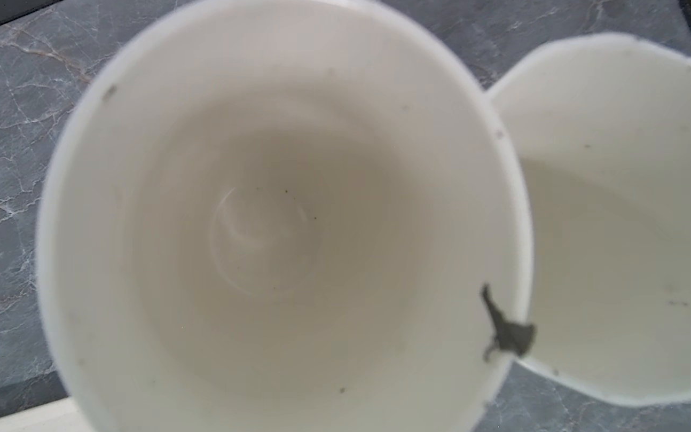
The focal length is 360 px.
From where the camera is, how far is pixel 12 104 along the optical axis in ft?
0.656

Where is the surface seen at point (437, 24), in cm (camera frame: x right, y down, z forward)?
(5.1, -10.5, 22.9)

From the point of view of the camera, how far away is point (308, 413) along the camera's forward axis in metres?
0.072

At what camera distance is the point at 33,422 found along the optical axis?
0.563 feet

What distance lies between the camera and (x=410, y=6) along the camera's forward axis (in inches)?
9.00

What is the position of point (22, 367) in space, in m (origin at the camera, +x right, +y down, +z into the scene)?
(-0.191, 0.084, 0.179)

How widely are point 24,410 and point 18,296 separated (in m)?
0.062

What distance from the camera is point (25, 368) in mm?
179

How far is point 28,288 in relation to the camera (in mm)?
185

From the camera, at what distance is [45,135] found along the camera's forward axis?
0.199m

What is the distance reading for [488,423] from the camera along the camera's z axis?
0.655ft

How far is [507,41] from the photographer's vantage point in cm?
23.0

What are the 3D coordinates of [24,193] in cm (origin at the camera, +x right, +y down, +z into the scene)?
(-20.0, -1.3, 19.3)

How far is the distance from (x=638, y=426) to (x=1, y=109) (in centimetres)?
40.4
